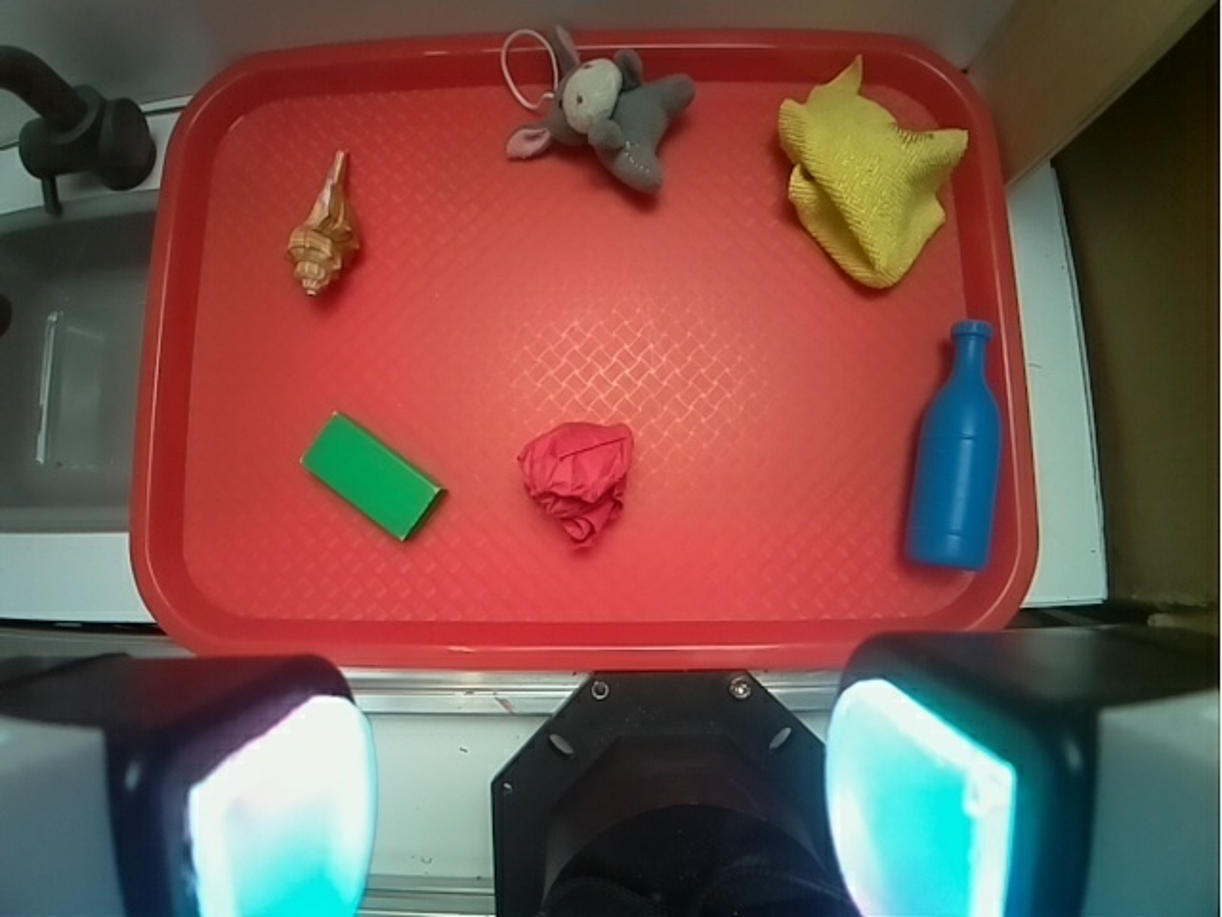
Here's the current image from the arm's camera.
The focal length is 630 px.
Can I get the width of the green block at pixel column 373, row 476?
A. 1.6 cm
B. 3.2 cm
B
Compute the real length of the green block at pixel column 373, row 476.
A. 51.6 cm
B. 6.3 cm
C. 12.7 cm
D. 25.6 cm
B
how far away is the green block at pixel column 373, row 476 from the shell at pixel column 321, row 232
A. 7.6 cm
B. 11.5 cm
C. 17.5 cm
B
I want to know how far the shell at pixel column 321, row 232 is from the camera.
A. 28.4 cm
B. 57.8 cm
A
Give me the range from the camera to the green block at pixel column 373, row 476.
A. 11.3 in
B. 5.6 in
A
